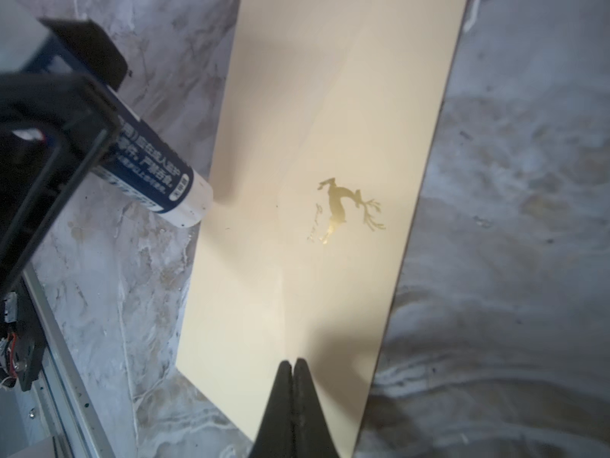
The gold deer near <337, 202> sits 0.105 meters from the camera.
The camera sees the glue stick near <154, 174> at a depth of 0.093 meters.
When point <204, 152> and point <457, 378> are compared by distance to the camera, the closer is point <457, 378>.
